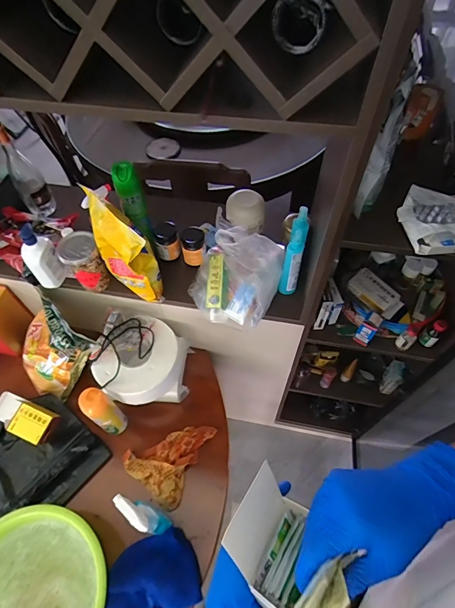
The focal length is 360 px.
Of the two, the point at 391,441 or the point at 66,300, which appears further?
the point at 391,441

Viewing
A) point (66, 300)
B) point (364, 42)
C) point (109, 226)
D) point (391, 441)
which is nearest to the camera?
point (364, 42)

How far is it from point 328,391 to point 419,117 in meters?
0.890

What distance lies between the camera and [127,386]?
2.958ft

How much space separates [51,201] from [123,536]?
966 mm

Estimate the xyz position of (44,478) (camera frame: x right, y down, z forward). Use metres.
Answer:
(-0.460, 0.438, 0.900)

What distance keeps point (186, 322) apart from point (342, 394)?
64.8 cm

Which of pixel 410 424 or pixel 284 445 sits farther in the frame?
pixel 284 445

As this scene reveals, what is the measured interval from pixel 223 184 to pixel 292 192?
0.500 m

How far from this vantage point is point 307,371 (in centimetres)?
121.1

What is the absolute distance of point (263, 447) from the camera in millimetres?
1635

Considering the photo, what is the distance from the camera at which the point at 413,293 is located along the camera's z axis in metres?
1.028

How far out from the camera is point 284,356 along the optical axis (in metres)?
1.077

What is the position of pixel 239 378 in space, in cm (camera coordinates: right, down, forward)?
(4.3, 26.7, 128.9)

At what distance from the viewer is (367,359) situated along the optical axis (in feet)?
4.067

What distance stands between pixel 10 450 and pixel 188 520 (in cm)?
50.9

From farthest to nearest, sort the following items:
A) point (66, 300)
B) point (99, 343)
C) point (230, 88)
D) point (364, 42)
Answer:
1. point (66, 300)
2. point (99, 343)
3. point (230, 88)
4. point (364, 42)

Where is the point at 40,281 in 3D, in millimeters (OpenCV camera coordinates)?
(-487, -58, 932)

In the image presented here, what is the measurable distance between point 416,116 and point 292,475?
1356 mm

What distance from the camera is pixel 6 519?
2.704 ft

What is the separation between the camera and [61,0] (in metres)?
0.426

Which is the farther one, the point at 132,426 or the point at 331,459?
the point at 331,459

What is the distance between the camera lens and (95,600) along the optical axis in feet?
2.408
